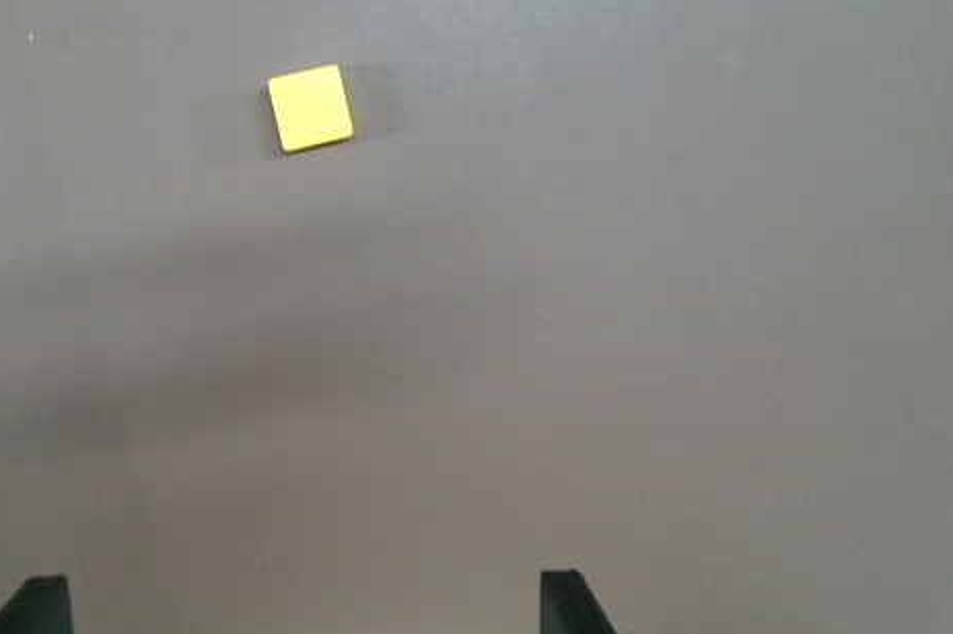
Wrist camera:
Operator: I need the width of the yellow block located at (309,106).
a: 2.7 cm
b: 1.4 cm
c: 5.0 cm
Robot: c
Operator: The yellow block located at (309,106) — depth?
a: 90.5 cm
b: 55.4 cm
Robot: b
